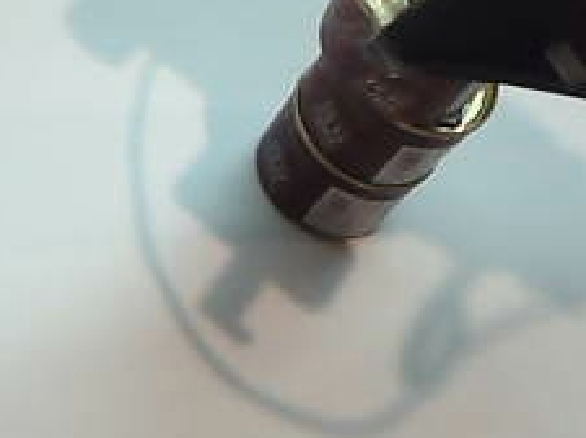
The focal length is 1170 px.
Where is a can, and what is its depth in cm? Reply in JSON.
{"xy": [372, 123], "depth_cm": 35.3}
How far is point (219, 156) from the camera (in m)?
0.410
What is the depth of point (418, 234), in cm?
42.1
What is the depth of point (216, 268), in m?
0.385
